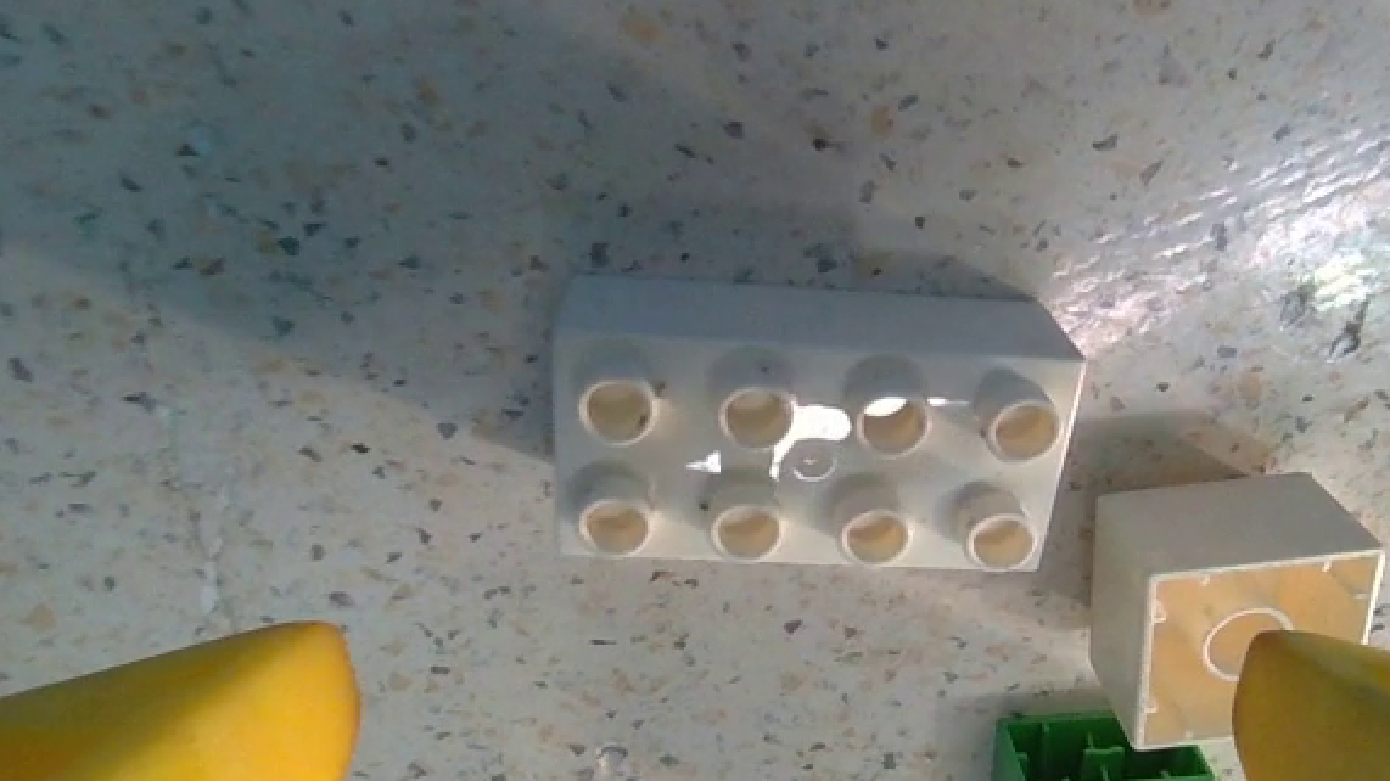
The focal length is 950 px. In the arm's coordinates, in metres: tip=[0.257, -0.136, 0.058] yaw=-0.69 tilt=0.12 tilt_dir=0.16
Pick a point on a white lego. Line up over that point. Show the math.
White lego: at (738, 419)
Where the gripper would land: (776, 528)
Offset right in the picture: about -0.004 m
Offset up in the picture: about 0.015 m
Picture right, in the arm's axes = (cos(yaw), sin(yaw)) = (cos(-0.69), sin(-0.69)) = (0.771, -0.637)
Picture up, in the arm's axes = (-sin(yaw), cos(yaw)) = (0.637, 0.771)
Move = offset right * picture right + offset up * picture up = -0.004 * (0.771, -0.637) + 0.015 * (0.637, 0.771) = (0.006, 0.014) m
New position = tip + move = (0.257, -0.136) + (0.006, 0.014) = (0.263, -0.122) m
Distance to move = sqrt(0.006^2 + 0.014^2) = 0.015 m
Lined up before the move (within 0.02 m)? 0.015 < 0.02, so yes
